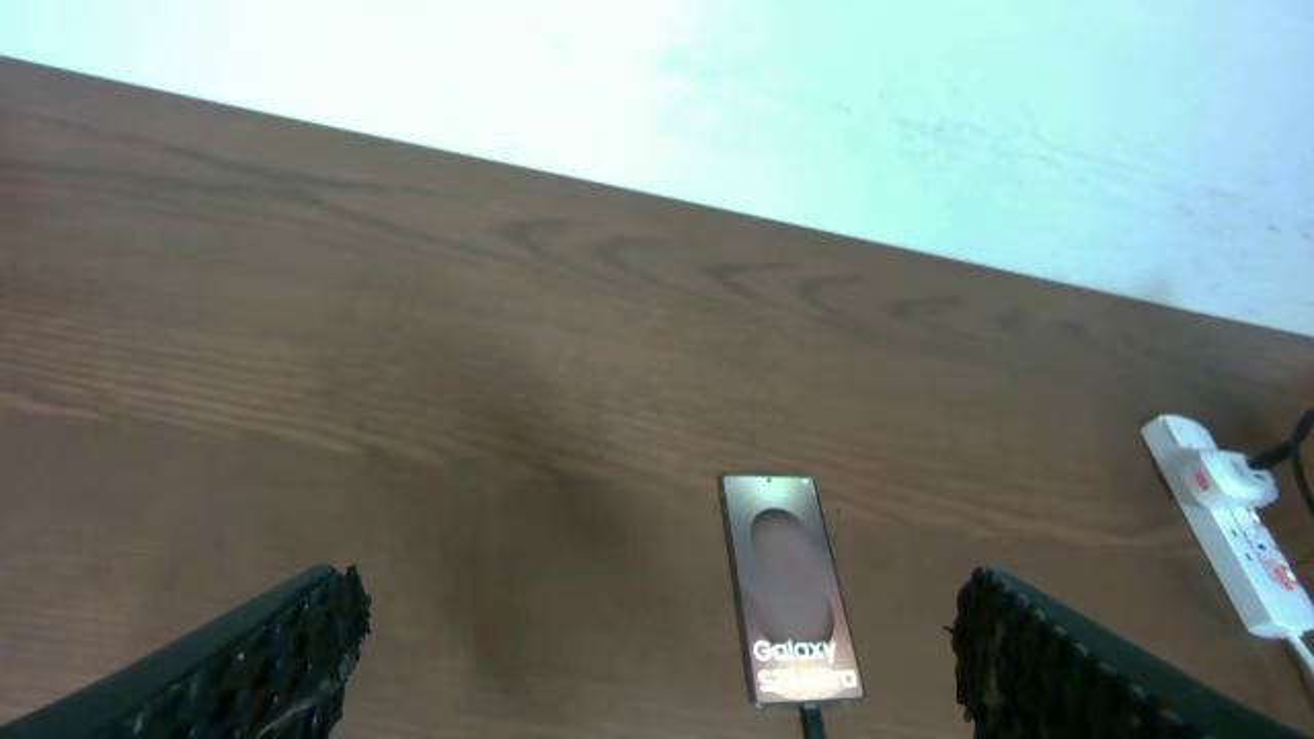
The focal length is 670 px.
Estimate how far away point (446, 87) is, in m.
0.619
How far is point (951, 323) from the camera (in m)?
0.706
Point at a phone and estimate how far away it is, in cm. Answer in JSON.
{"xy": [801, 655], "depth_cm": 44.4}
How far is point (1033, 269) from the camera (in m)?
0.793
